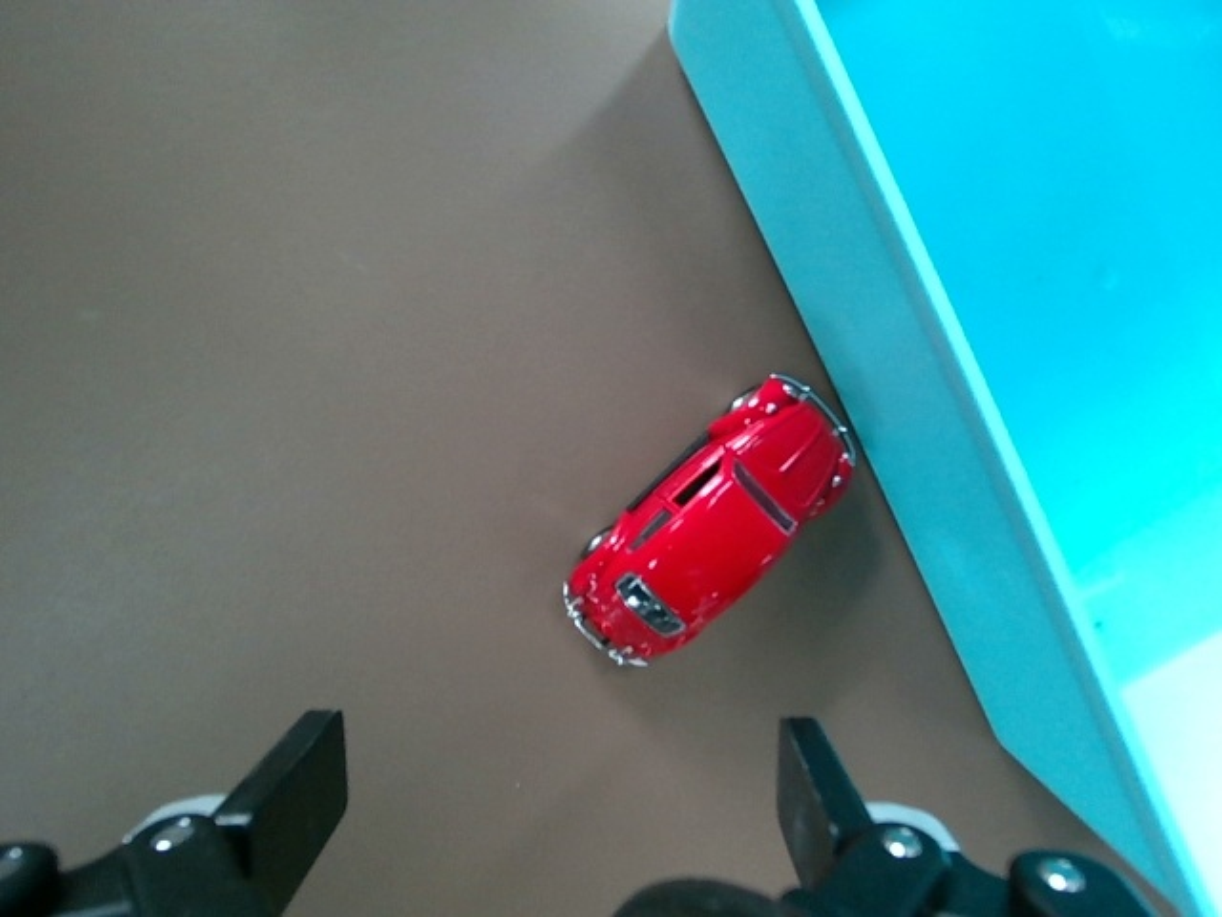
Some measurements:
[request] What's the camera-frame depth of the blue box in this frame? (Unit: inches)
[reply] 7.4 inches.
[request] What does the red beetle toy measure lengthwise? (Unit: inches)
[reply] It's 4.0 inches long.
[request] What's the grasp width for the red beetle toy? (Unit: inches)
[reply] Close to 1.6 inches.
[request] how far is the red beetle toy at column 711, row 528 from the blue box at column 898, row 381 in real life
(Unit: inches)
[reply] Best guess: 2.6 inches.
